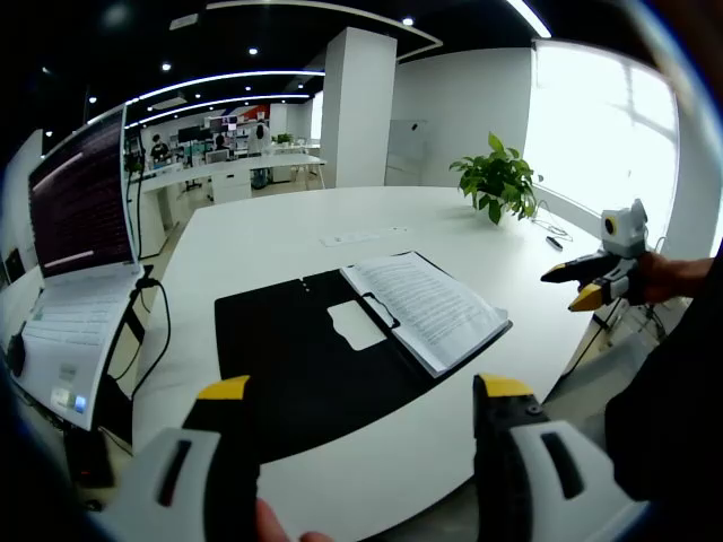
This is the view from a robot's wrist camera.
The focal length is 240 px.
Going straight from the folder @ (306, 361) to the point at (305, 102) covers 792.0 cm.
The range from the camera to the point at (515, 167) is 76.9 cm.
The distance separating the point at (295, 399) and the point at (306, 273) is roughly 28.7 cm.
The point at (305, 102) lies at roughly 587.5 cm from the camera.
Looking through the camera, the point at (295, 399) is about 26.0 cm away.
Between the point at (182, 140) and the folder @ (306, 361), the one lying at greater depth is the point at (182, 140).
